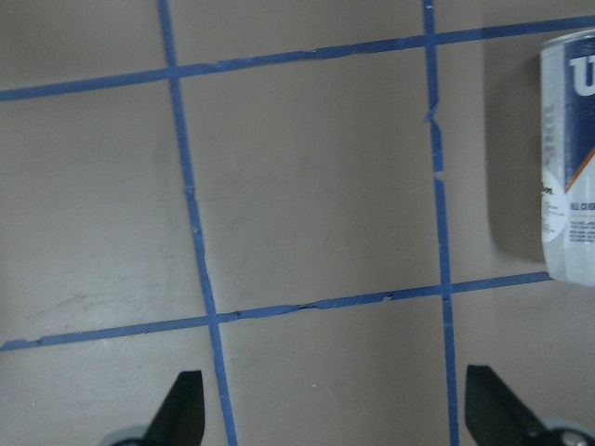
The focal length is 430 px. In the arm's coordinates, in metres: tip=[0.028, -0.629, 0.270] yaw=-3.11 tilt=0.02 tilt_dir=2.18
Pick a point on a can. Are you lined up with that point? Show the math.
Can: at (567, 55)
Where the gripper would land: (309, 252)
Gap right in the picture ≈ 0.208 m
Gap up in the picture ≈ 0.169 m
Picture right, in the arm's axes = (cos(yaw), sin(yaw)) = (cos(-3.11), sin(-3.11)) = (-1.000, -0.032)
Picture up, in the arm's axes = (-sin(yaw), cos(yaw)) = (0.032, -1.000)
Move = gap right × picture right + gap up × picture up = 0.208 × (-1.000, -0.032) + 0.169 × (0.032, -1.000) = (-0.203, -0.176) m
New position = tip + move = (0.028, -0.629) + (-0.203, -0.176) = (-0.175, -0.805) m
Distance to move = √((-0.203)² + (-0.176)²) = 0.269 m
Lined up (within 0.02 m)? 0.269 ≥ 0.02, so no
